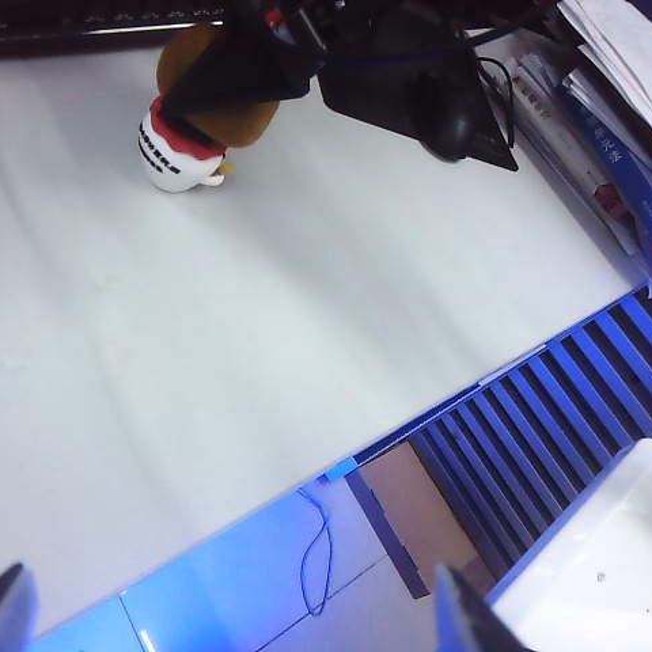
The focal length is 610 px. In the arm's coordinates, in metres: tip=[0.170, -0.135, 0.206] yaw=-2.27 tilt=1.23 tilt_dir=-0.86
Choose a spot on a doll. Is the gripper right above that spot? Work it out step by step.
Doll: at (171, 151)
Spot straight below the gripper: below the image
Error right in the image ≈ -0.010 m
Error up in the image ≈ 0.283 m
Image right, in the arm's axes = (cos(yaw), sin(yaw)) = (cos(-2.27), sin(-2.27)) = (-0.644, -0.765)
Image up, in the arm's axes = (-sin(yaw), cos(yaw)) = (0.765, -0.644)
Move = error right · image right + error up · image up = -0.010 · (-0.644, -0.765) + 0.283 · (0.765, -0.644) = (0.223, -0.175) m
Goal = tip + move = (0.170, -0.135) + (0.223, -0.175) = (0.393, -0.310) m
Length of the move = √(0.223² + (-0.175)²) = 0.283 m
Lined up (within 0.02 m)? 0.283 ≥ 0.02, so no
